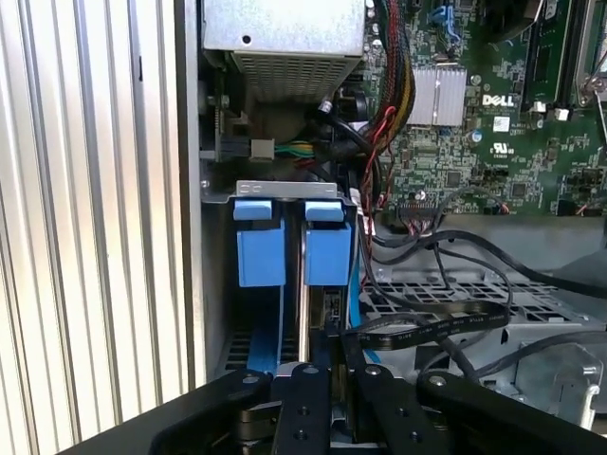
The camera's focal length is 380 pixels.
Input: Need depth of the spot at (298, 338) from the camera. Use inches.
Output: 7.5
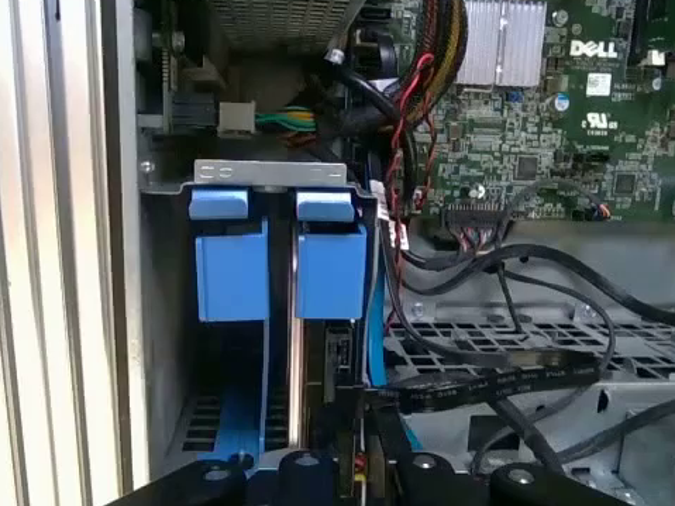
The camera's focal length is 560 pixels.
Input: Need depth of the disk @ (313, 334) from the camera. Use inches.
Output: 7.0
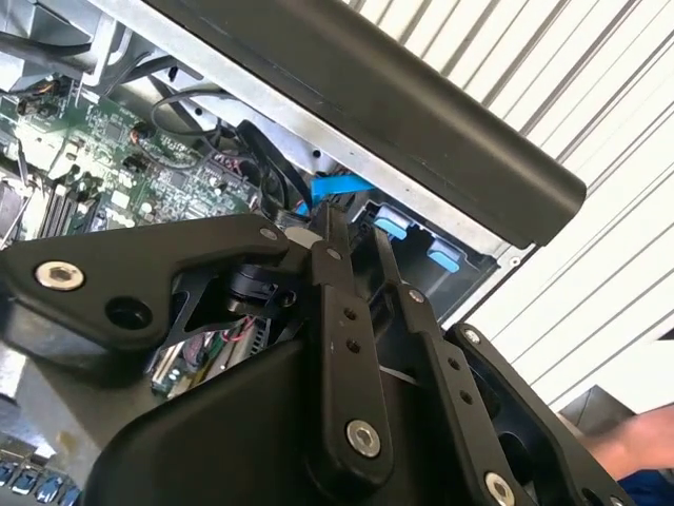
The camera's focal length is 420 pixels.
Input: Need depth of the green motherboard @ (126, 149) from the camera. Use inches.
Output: 13.1
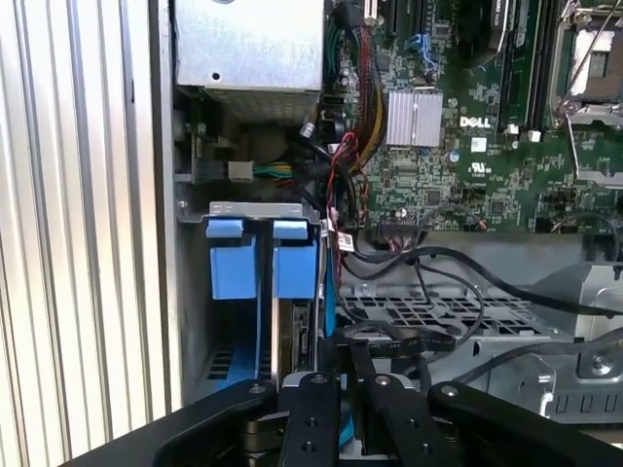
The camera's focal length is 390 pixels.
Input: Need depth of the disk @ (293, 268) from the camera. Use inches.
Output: 7.5
